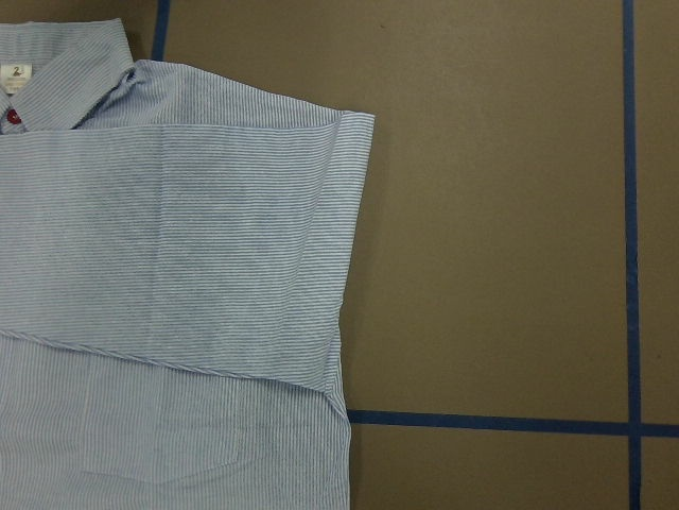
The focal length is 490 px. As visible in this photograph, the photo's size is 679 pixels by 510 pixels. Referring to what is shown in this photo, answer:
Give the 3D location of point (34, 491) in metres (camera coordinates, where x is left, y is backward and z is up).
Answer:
(0.222, -0.353, -0.172)

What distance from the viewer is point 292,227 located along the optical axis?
38.3 cm

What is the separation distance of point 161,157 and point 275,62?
12.3 cm

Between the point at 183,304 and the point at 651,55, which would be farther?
the point at 651,55

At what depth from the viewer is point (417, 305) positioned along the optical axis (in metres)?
0.39

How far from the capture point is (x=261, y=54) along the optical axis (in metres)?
0.41

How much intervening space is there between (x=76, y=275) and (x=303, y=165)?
7.62 inches

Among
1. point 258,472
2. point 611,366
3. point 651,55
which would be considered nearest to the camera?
point 258,472

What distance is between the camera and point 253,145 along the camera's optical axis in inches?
15.58

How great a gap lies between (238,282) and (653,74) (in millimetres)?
394

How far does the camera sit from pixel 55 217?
0.38m

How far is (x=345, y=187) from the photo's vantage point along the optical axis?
1.247ft

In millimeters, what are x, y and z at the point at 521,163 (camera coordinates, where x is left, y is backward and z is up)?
(-150, -407, 75)

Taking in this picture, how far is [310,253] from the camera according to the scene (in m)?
0.37

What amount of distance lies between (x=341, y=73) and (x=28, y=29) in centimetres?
26.0

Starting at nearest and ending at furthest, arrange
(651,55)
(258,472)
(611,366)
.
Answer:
1. (258,472)
2. (611,366)
3. (651,55)

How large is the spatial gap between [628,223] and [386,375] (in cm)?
23.6

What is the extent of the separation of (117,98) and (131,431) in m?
0.26

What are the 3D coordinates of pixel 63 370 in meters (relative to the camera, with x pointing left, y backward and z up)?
(0.206, -0.364, -0.087)

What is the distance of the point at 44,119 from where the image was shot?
1.263 ft

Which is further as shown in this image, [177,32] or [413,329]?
[177,32]

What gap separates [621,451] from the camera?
0.38m

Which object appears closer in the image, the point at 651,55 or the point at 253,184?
the point at 253,184
